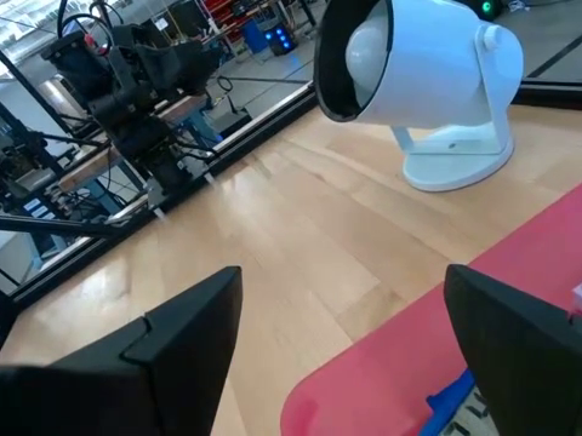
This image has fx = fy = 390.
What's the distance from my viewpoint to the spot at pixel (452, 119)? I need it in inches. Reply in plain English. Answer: That's 12.9 inches.
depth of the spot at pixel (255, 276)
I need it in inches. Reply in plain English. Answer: The depth is 15.9 inches.
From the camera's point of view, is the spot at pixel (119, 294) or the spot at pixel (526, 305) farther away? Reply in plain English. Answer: The spot at pixel (119, 294) lies farther out.
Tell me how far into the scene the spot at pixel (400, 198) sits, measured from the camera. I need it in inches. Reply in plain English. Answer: Roughly 15.0 inches from the viewpoint.
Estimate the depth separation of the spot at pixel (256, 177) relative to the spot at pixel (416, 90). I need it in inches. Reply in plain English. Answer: About 13.3 inches further away.
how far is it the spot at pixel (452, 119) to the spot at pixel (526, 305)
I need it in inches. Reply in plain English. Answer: Looks like 11.3 inches.
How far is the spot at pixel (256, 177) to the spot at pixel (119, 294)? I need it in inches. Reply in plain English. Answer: It comes to 10.1 inches.
